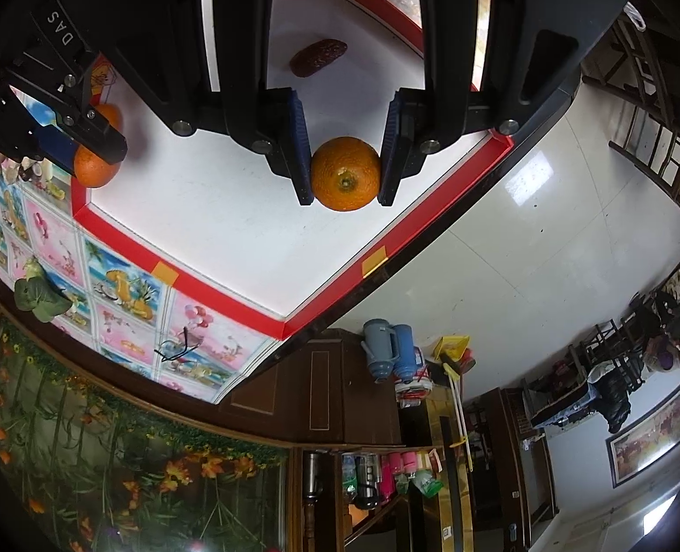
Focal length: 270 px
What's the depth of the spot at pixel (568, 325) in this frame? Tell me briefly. Close to 6.1 ft.
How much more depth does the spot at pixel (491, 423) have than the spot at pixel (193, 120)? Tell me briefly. by 8.6 ft
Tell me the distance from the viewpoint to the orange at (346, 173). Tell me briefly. 0.3 ft from the camera.
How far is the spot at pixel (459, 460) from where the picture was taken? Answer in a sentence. It's roughly 5.1 ft from the lens.
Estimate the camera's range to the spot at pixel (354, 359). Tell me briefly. Looks like 5.0 ft.
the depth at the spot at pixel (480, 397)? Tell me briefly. 9.8 ft, roughly.
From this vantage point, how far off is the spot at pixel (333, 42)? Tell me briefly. Somewhere near 0.3 ft.
